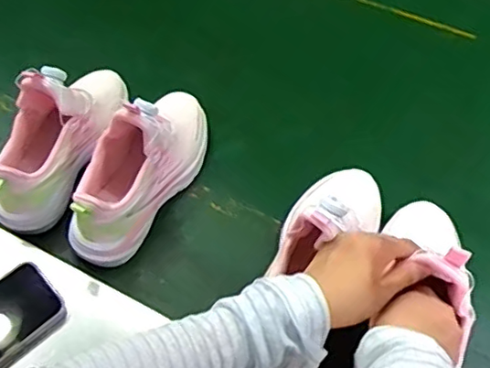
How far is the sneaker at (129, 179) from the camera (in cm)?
66.6
